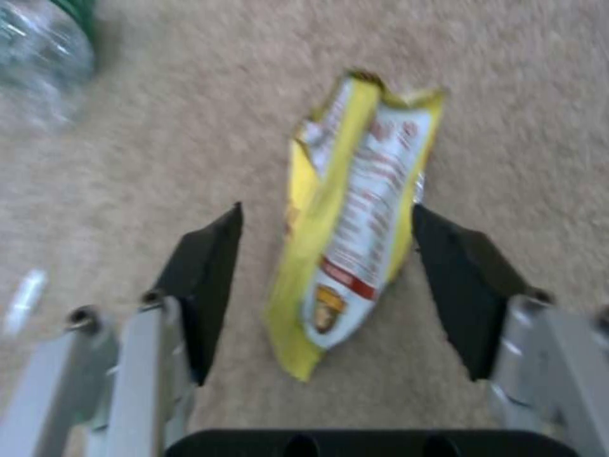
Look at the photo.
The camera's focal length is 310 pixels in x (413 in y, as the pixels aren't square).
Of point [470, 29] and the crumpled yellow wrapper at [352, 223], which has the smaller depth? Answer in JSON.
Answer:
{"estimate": "crumpled yellow wrapper at [352, 223]"}
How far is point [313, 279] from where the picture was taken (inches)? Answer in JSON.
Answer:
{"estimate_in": 5}
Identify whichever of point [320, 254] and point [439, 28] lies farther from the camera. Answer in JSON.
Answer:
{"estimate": "point [439, 28]"}
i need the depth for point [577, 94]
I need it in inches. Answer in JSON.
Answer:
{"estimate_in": 6}
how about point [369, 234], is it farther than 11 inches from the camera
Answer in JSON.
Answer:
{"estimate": false}
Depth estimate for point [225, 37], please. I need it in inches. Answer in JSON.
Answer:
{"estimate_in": 8}
